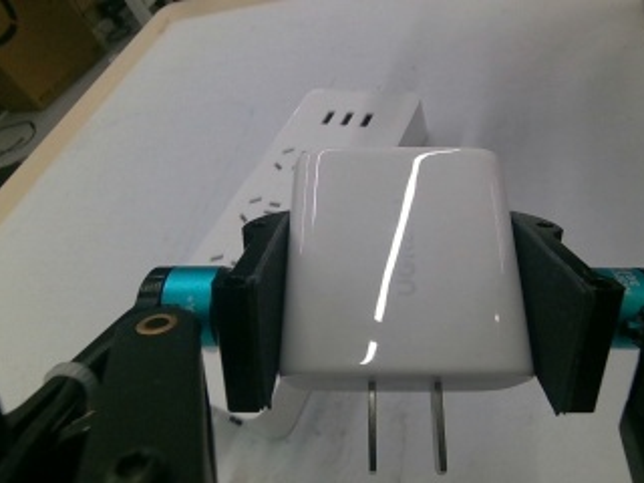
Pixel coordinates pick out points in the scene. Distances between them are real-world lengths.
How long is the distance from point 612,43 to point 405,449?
1.025ft

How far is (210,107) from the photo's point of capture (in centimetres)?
42.1

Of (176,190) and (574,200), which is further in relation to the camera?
(176,190)

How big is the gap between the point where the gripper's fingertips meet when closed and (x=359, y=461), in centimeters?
11.0

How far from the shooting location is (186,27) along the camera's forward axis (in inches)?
23.22

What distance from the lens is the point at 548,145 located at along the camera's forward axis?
0.257 m

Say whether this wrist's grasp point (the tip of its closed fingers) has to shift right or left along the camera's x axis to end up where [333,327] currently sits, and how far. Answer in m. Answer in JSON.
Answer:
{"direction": "left", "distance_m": 0.017}

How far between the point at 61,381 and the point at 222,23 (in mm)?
577

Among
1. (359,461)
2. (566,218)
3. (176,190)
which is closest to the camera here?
(359,461)

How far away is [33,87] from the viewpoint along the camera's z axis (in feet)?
9.270

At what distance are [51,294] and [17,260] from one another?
65 millimetres

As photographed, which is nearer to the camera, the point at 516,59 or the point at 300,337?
the point at 300,337

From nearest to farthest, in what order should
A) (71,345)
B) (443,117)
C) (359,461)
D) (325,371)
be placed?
1. (325,371)
2. (359,461)
3. (71,345)
4. (443,117)

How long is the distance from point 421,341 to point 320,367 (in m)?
0.021

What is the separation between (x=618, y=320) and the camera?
2.91 inches

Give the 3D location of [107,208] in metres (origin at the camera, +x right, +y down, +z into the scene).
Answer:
(-0.173, -0.027, 0.368)

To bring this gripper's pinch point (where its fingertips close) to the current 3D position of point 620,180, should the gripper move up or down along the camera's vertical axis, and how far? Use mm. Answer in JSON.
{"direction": "up", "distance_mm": 40}

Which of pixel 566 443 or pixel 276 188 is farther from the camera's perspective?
pixel 276 188

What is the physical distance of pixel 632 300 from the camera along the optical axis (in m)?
0.073

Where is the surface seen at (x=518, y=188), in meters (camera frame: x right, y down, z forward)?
(0.115, -0.031, 0.245)

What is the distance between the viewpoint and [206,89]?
0.447 m

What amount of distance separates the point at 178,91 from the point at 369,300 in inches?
17.35

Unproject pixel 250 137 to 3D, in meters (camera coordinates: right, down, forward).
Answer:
(-0.058, -0.086, 0.367)

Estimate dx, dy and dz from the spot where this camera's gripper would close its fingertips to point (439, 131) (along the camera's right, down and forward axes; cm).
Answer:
(6.2, -8.3, 18.6)

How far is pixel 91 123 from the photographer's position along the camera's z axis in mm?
476

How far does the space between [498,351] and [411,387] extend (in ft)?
0.063

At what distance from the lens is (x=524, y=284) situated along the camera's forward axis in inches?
3.46
